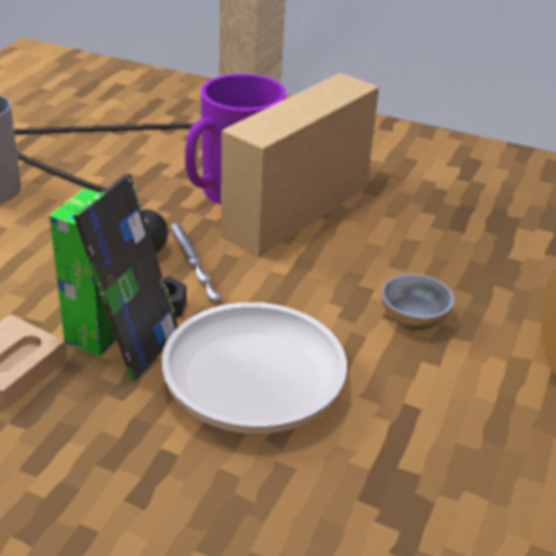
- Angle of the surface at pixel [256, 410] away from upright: 90°
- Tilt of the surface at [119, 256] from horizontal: 74°
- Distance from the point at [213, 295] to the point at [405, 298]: 151mm
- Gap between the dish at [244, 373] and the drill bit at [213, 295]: 22mm
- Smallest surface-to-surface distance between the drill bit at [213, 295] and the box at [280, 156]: 29mm
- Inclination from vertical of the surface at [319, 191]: 0°
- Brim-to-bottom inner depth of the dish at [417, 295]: 16mm
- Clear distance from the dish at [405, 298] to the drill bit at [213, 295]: 123mm
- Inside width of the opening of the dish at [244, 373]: 119mm
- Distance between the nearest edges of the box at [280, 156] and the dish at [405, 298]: 112mm
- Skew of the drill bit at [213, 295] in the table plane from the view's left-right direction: 68°
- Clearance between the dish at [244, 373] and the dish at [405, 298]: 56mm
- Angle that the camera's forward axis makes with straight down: 54°
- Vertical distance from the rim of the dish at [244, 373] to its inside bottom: 17mm
